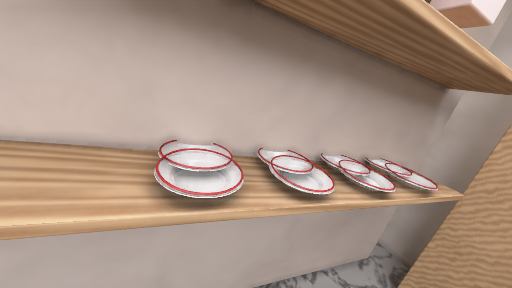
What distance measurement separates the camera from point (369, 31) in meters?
0.551

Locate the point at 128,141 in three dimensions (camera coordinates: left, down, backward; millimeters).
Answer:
(386, -8, -570)

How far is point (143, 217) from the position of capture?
35.7cm

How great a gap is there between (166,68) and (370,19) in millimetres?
555

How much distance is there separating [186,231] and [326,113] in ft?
2.527

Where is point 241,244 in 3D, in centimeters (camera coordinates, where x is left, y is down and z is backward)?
(7.2, 49.8, -93.2)

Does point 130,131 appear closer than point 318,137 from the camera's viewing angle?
Yes

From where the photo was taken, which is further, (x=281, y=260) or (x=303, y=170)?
(x=281, y=260)

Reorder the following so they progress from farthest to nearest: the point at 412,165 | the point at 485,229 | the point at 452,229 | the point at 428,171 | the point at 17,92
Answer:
the point at 428,171, the point at 412,165, the point at 452,229, the point at 485,229, the point at 17,92

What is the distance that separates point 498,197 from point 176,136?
4.864 feet

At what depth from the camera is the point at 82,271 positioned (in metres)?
0.679

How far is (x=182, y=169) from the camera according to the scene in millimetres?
515

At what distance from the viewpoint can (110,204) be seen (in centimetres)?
36.1

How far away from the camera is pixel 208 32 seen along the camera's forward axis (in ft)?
1.760

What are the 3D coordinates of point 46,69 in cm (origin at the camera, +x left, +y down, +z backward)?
(49.7, -17.7, -44.6)

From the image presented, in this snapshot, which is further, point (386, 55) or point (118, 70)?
point (386, 55)

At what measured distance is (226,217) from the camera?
43.2 centimetres

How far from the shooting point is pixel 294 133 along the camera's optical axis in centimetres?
78.7

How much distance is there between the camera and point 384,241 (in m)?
1.739

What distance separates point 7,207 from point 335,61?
0.926m

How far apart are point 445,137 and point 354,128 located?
3.561 feet

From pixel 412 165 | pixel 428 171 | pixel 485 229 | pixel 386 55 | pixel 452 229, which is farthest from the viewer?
pixel 428 171

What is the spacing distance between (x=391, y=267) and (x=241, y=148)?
5.648 feet
